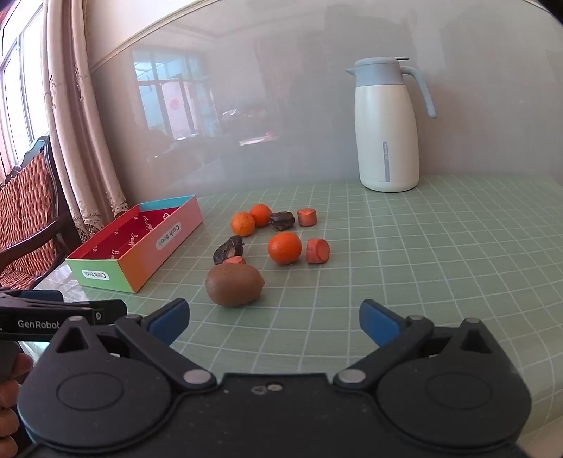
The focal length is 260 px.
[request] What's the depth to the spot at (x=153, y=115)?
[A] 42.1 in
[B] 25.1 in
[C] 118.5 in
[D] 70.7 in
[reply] B
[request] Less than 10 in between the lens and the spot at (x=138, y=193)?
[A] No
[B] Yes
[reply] A
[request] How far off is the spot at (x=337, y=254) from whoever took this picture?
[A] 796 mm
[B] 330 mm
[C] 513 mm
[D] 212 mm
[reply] B
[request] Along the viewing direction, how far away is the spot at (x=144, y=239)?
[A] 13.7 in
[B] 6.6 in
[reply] A
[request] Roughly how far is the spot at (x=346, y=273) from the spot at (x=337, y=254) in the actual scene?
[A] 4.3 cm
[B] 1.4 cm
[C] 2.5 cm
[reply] A
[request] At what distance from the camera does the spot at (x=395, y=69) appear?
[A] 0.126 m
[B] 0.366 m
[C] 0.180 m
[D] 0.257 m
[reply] B
